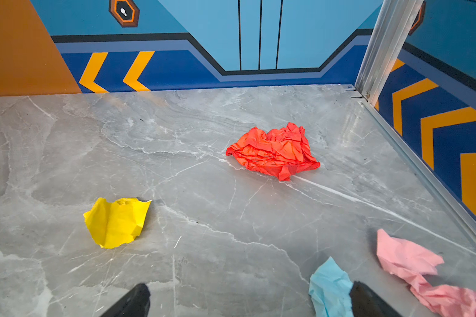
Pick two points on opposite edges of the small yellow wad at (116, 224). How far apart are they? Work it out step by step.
Actual span ≈ 4.3 cm
Opposite edges: (116, 247), (117, 200)
Span in the image = sqrt((117 - 116)^2 + (247 - 200)^2) = 47 px
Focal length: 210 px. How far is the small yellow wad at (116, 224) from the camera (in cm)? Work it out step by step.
Distance from the camera = focal length * actual span / span in the image = 210 * 4.3 / 47 = 19.2 cm
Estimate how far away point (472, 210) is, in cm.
27.0
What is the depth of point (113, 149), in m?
0.28
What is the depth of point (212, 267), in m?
0.18
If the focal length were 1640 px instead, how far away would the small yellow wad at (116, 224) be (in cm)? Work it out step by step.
Distance from the camera = focal length * actual span / span in the image = 1640 * 4.3 / 47 = 150.0 cm
